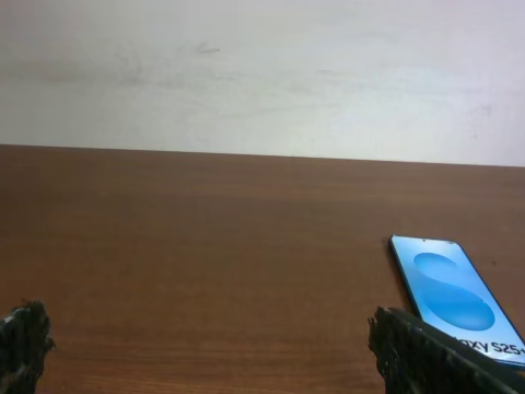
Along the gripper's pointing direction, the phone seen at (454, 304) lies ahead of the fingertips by 7in.
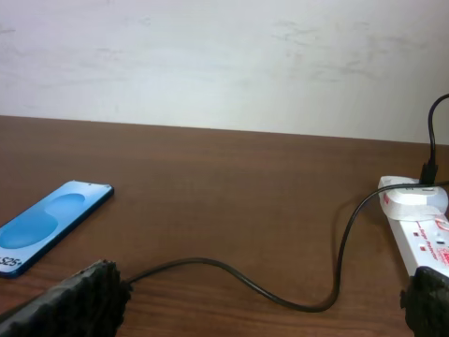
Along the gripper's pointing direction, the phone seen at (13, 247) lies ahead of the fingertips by 7in.
